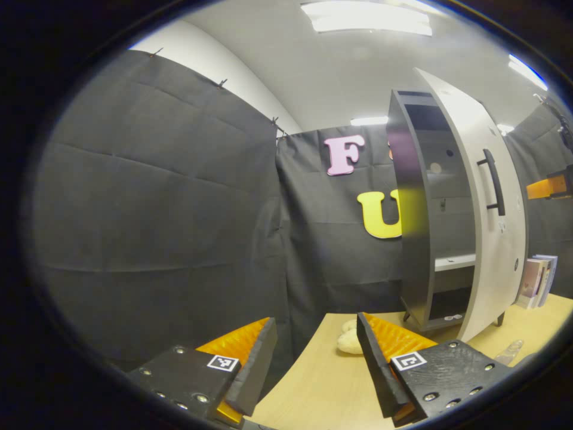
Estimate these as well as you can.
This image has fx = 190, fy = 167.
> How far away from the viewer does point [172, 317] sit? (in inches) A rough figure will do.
21
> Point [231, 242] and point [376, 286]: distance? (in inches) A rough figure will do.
34
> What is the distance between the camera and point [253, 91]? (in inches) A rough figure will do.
76
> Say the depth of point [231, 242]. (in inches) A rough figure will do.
35
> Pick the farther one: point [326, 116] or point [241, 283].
point [326, 116]
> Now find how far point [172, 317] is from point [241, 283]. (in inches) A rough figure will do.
17
